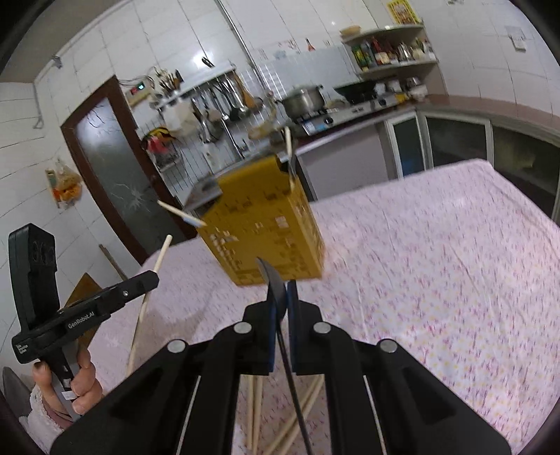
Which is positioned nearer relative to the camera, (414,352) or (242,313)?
(414,352)

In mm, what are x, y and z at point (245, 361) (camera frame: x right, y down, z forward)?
(-12, 46, 65)

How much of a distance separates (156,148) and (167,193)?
348mm

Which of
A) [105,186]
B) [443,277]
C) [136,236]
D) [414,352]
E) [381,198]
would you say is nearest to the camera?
[414,352]

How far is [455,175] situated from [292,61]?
147.9cm

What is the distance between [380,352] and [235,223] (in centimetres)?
23.7

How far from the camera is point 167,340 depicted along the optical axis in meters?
0.299

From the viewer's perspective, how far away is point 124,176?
1273 mm

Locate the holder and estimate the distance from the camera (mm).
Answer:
(269, 230), 270 mm

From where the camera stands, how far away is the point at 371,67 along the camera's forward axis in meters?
1.248

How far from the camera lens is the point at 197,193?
1103 mm

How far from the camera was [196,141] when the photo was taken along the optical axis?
4.346 feet

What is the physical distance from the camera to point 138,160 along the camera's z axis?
125.6 cm

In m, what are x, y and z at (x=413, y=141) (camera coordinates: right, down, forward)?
(0.867, -0.575, 1.124)

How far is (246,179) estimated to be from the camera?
0.316 metres

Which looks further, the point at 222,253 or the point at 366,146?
the point at 366,146

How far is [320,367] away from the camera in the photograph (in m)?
0.065

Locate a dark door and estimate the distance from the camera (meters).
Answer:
(104, 164), 1.178 meters

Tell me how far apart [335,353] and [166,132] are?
1.418 m
